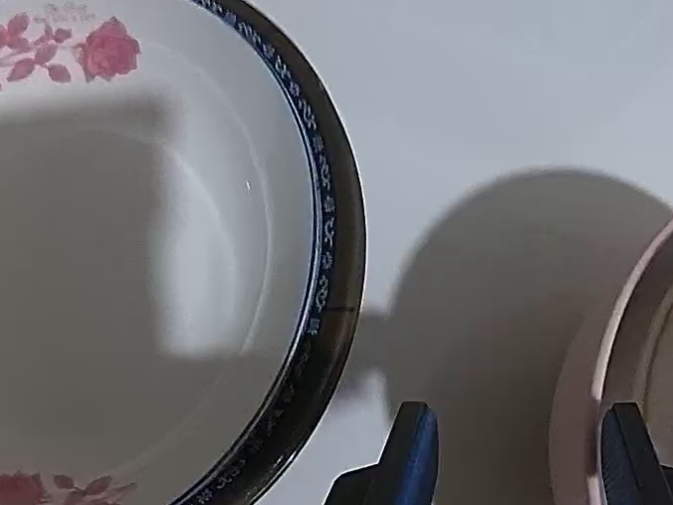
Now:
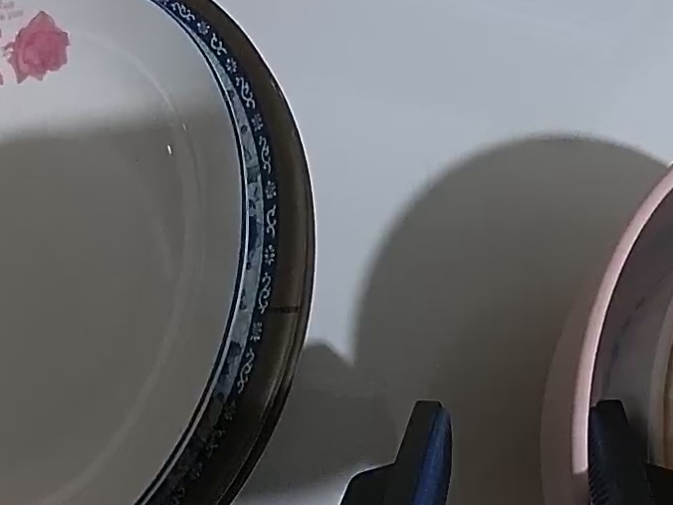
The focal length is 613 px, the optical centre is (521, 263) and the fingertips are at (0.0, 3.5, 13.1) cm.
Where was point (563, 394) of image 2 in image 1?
[575, 397]
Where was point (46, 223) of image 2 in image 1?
[111, 217]
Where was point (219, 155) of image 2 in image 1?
[285, 170]
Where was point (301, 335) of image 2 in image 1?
[353, 332]
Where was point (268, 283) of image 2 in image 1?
[325, 285]
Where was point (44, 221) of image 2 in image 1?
[109, 215]
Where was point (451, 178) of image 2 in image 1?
[472, 204]
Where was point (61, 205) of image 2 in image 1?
[126, 201]
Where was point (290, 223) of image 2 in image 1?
[347, 235]
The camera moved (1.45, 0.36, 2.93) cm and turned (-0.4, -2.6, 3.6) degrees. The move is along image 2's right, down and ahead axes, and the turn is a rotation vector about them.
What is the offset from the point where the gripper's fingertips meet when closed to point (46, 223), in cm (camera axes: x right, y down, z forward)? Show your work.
Same point in image 1: (111, 217)
Lens distortion: too large to triangulate
Estimated depth ≈ 14.0 cm
Right of the camera ≈ -14.0 cm
Down from the camera ≈ -1.2 cm
From the fingertips = (right, down, depth) - fingertips = (-14.0, -1.2, 14.0) - (0.0, 3.5, 13.1) = (-14.0, -4.7, 0.9) cm
Is that point where the fingertips would close? no
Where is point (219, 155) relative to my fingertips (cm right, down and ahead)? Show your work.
Same point in image 1: (285, 170)
Lens distortion: too large to triangulate
Estimated depth ≈ 14.3 cm
Right of the camera ≈ -7.8 cm
Down from the camera ≈ -2.8 cm
From the fingertips = (right, down, depth) - fingertips = (-7.8, -2.8, 14.3) - (0.0, 3.5, 13.1) = (-7.8, -6.3, 1.2) cm
Is that point where the fingertips would close? no
